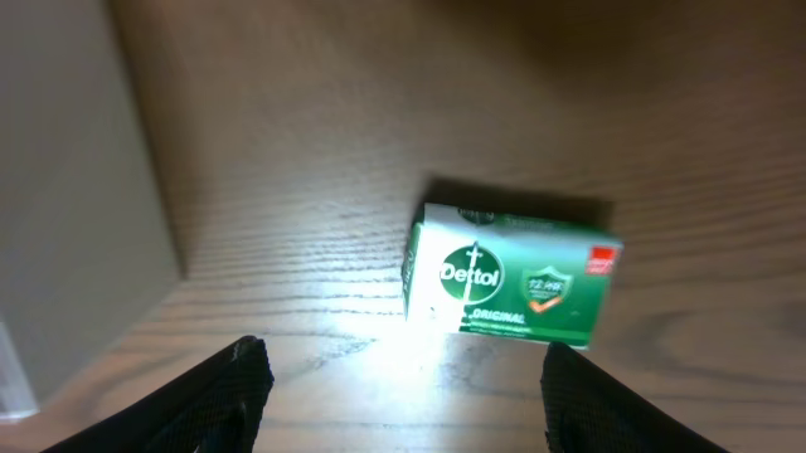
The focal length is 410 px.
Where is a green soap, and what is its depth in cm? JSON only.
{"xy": [508, 272], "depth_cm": 17.7}
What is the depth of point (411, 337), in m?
0.223
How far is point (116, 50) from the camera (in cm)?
17.8
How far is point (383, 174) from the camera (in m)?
0.194
